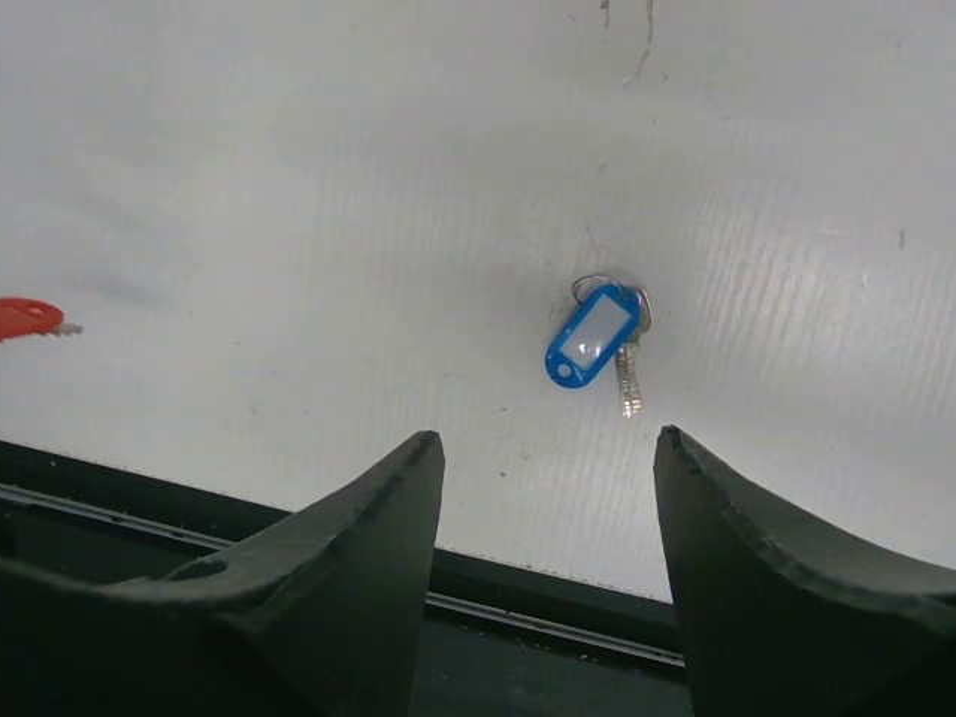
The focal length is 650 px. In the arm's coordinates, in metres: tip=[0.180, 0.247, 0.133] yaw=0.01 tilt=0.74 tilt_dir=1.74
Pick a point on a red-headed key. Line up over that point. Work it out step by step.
Red-headed key: at (38, 317)
Going straight down, the gripper lands at: (591, 364)
Offset right in the picture ≈ -0.249 m
Offset up in the picture ≈ 0.018 m
Picture right, in the arm's axes = (cos(yaw), sin(yaw)) = (cos(0.01), sin(0.01)) = (1.000, 0.010)
Picture up, in the arm's axes = (-sin(yaw), cos(yaw)) = (-0.010, 1.000)
Move = offset right × picture right + offset up × picture up = -0.249 × (1.000, 0.010) + 0.018 × (-0.010, 1.000) = (-0.249, 0.016) m
New position = tip + move = (0.180, 0.247) + (-0.249, 0.016) = (-0.069, 0.263) m
Distance to move = √((-0.249)² + 0.016²) = 0.250 m
Lined up to begin with (within 0.02 m)? 0.250 ≥ 0.02, so no
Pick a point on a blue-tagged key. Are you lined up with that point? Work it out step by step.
Blue-tagged key: at (601, 324)
Going straight down, the gripper lands at: (591, 364)
Offset right in the picture ≈ 0.004 m
Offset up in the picture ≈ 0.016 m
Picture right, in the arm's axes = (cos(yaw), sin(yaw)) = (cos(0.01), sin(0.01)) = (1.000, 0.010)
Picture up, in the arm's axes = (-sin(yaw), cos(yaw)) = (-0.010, 1.000)
Move = offset right × picture right + offset up × picture up = 0.004 × (1.000, 0.010) + 0.016 × (-0.010, 1.000) = (0.004, 0.016) m
New position = tip + move = (0.180, 0.247) + (0.004, 0.016) = (0.184, 0.263) m
Distance to move = √(0.004² + 0.016²) = 0.016 m
Lined up (within 0.02 m)? 0.016 < 0.02, so yes
